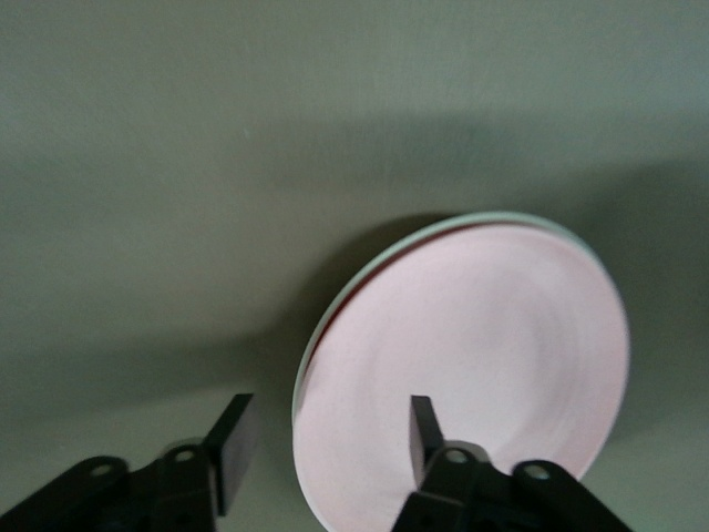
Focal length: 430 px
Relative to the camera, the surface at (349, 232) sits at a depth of 0.215 m.
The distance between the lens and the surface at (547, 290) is 0.236 m.
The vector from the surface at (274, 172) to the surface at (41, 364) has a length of 0.137 m.
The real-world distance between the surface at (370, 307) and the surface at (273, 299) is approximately 0.049 m.
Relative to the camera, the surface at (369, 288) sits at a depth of 0.203 m.
